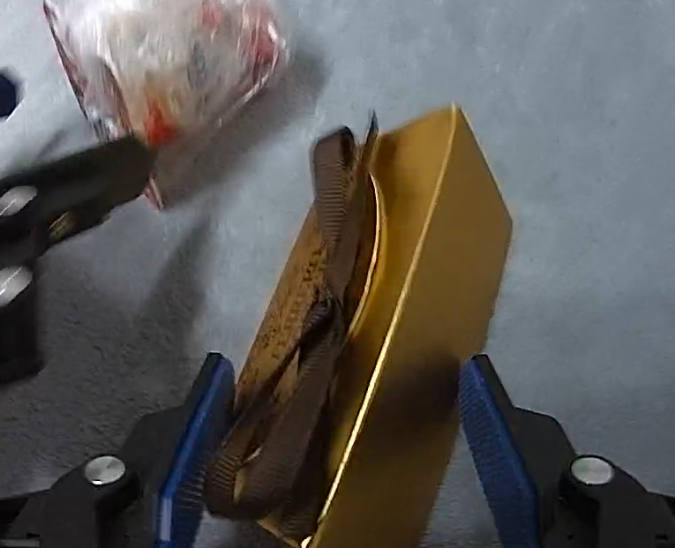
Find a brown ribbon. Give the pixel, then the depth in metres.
(311, 317), 0.106 m

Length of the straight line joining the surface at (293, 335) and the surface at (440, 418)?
About 0.040 m.

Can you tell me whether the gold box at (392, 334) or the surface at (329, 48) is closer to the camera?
The gold box at (392, 334) is nearer.

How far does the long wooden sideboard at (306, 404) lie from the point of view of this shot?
I don't see a long wooden sideboard.

